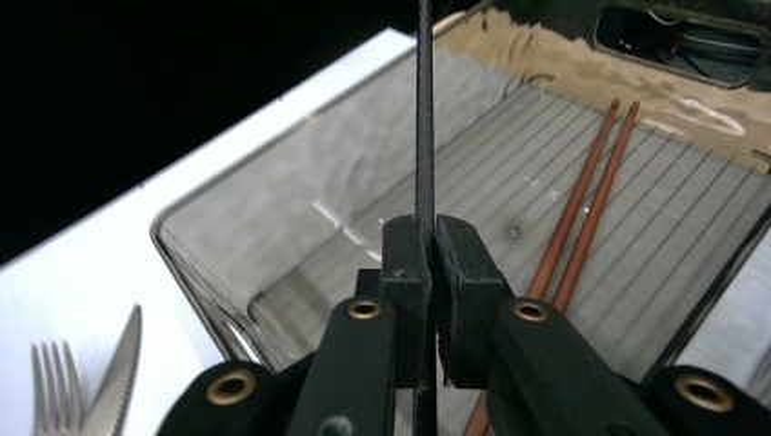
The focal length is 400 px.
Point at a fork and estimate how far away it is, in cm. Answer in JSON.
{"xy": [57, 389], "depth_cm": 18.3}
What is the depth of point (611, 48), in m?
0.239
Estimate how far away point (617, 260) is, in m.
0.189
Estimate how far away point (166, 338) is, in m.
0.206
